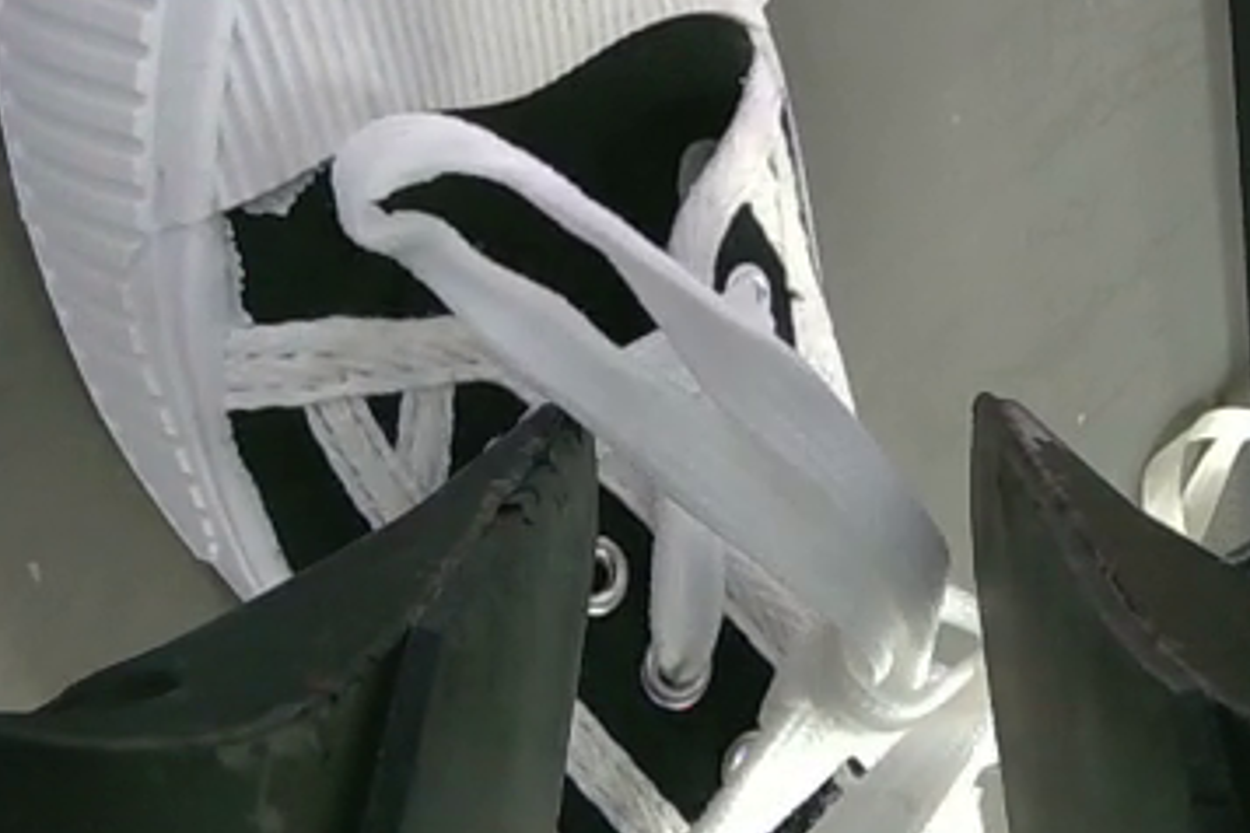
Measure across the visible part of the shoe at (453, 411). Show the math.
True span: about 8.3 cm
Opposite edges: (164, 510), (817, 287)
Span in the image = sqrt((817 - 164)^2 + (510 - 287)^2) = 690 px
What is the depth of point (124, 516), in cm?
16.3
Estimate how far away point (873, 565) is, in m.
0.13
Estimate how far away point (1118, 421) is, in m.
0.38
